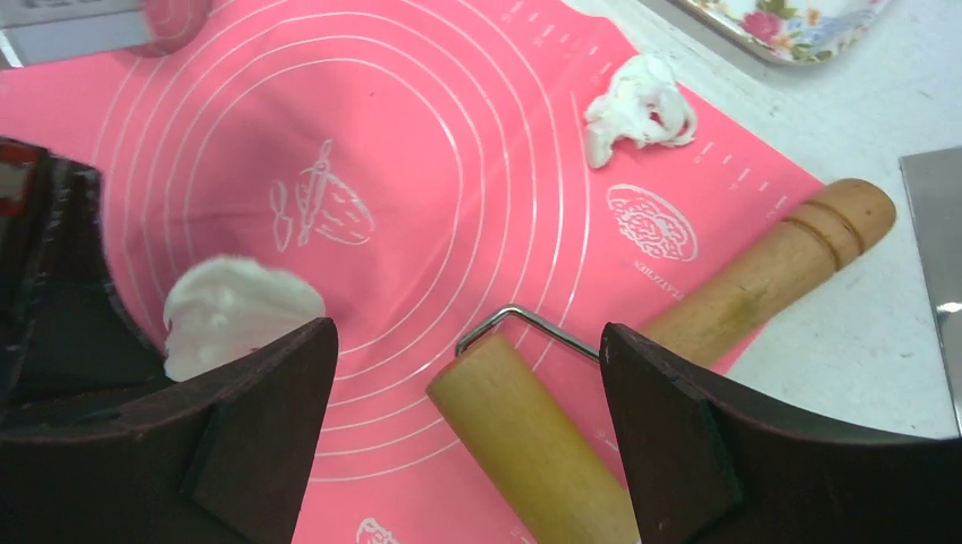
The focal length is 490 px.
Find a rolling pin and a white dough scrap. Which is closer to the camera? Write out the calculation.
Rolling pin: pixel (542, 465), depth ≈ 18.1 cm
White dough scrap: pixel (642, 93), depth ≈ 20.8 cm
Comparison: 18.1 < 20.8
Closer to the camera: rolling pin
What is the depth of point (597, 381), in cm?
21.8
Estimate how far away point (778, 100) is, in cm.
21.3
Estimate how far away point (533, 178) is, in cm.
22.6
